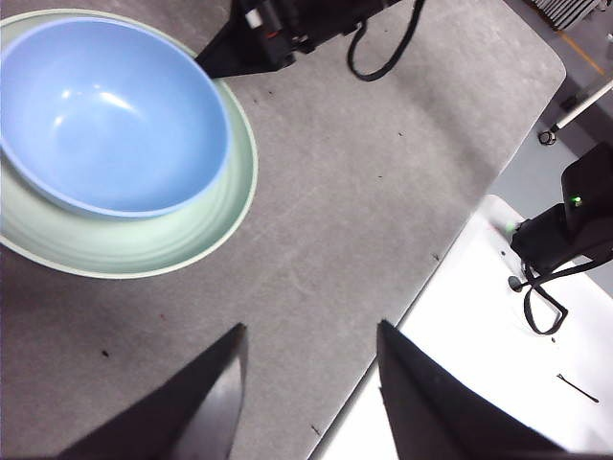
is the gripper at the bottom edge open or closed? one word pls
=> Open
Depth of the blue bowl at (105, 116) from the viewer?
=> 32.8 cm
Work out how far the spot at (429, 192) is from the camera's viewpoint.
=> 50.4 cm
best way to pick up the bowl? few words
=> Pinch the rim, lift gently
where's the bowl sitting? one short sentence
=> The bowl is sitting on a plate.
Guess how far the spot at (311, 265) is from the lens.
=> 39.1 cm
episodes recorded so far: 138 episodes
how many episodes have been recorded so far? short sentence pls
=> 138 episodes have been recorded so far.
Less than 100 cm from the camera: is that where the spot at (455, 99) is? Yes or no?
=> Yes
